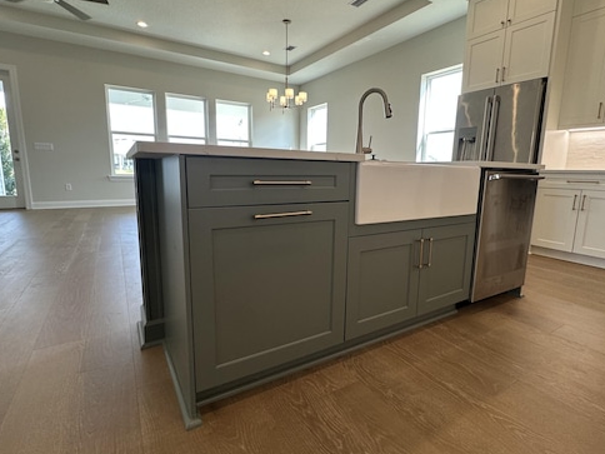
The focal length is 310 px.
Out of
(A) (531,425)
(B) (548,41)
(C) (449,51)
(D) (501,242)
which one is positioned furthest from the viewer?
(C) (449,51)

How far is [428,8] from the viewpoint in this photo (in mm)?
3794

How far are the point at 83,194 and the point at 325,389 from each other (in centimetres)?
659

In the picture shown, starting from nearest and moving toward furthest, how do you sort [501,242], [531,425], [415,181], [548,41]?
[531,425] < [415,181] < [501,242] < [548,41]

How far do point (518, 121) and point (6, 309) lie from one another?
14.4 ft

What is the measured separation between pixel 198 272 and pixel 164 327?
757 millimetres

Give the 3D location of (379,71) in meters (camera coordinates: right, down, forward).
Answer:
(1.39, -2.75, 5.40)

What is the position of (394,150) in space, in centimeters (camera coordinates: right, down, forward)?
(161, -132, 528)

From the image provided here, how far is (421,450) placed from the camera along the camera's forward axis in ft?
3.19

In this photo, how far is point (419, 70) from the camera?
4.66m

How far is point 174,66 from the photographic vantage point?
21.3 feet

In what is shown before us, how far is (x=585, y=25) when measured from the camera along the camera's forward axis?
2764mm

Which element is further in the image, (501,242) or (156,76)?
(156,76)

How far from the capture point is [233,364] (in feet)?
3.84

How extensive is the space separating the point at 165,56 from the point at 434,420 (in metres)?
7.15

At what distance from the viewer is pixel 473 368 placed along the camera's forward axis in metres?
1.38

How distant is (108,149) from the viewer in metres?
6.25

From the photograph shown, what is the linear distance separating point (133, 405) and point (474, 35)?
4368mm

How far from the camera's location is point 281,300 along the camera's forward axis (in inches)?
48.4

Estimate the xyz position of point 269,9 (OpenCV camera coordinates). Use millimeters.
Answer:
(-446, -3098, 4437)

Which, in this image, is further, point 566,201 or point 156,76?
point 156,76

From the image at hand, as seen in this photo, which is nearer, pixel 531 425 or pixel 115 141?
pixel 531 425

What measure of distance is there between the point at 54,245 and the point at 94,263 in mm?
933
